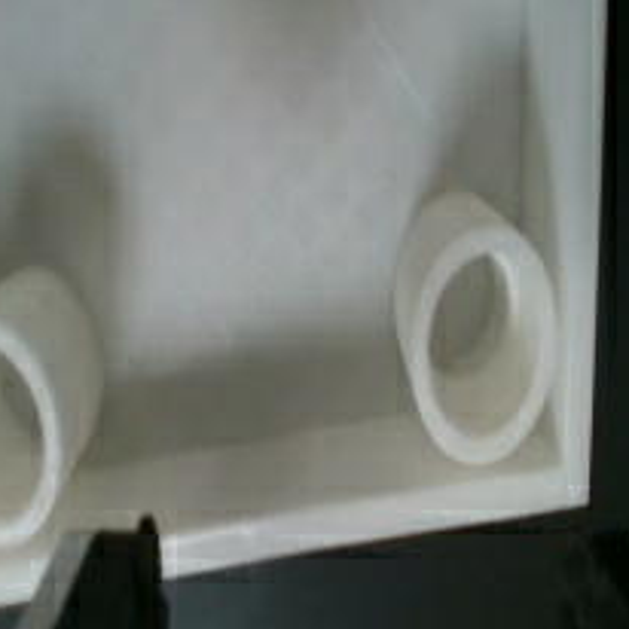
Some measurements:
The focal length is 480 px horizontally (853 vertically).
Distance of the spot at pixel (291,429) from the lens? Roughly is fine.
0.14 m
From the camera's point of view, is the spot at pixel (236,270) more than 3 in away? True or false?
true
